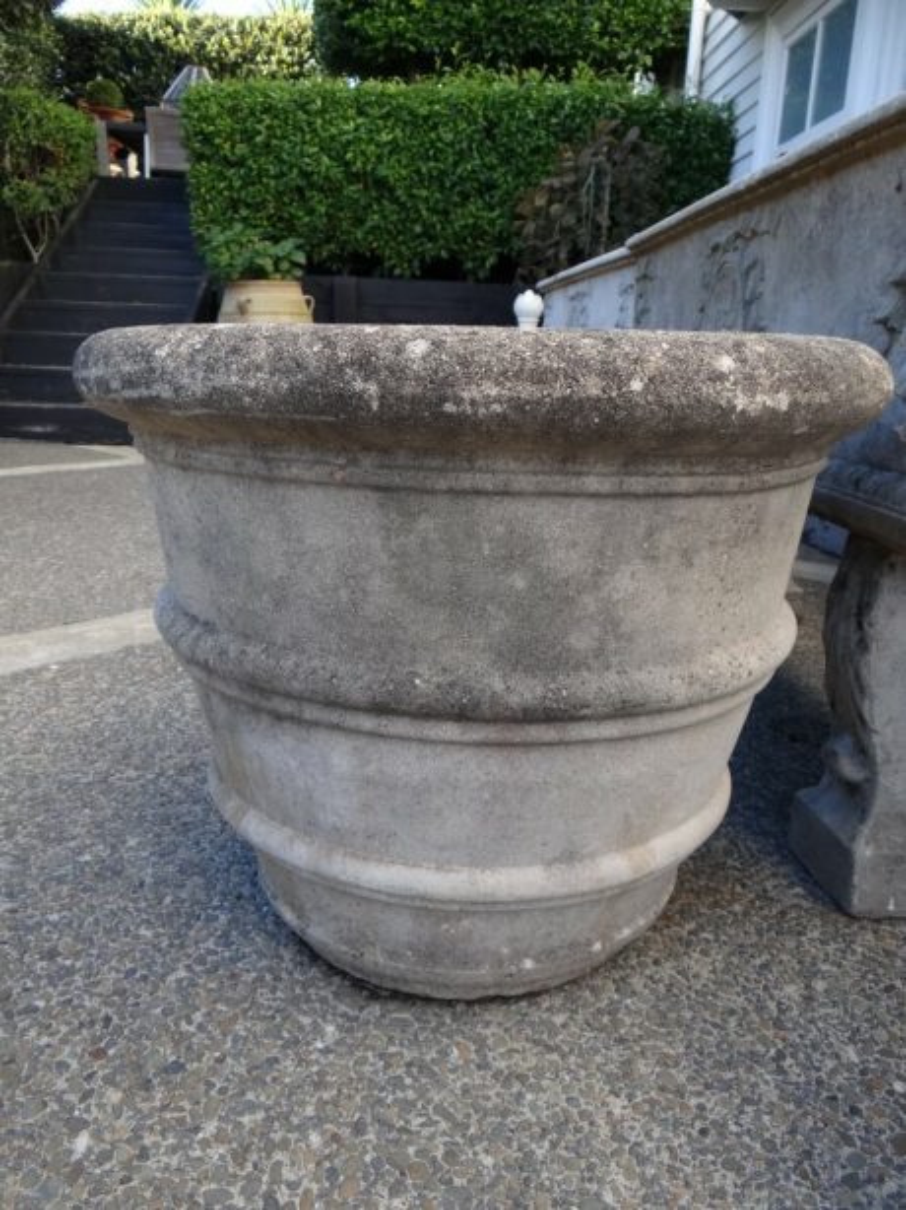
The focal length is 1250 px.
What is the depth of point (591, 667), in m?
1.37
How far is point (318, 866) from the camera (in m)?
1.55
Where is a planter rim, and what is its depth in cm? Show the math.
Position in the image: (487, 385)
Edges: (73, 367), (889, 391)
Apparent size = √((889 - 73)² + (391 - 367)²) = 816 px
True size ≈ 80.4 cm
Distance from the camera = focal length · true size / apparent size = 1250 · 80.4 / 816 = 123.2 cm
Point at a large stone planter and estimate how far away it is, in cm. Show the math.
Position in the image: (473, 611)
Edges: (349, 966), (574, 334)
Apparent size = √((574 - 349)² + (966 - 334)²) = 671 px
True size ≈ 73.7 cm
Distance from the camera = focal length · true size / apparent size = 1250 · 73.7 / 671 = 137.3 cm
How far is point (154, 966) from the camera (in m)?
1.74
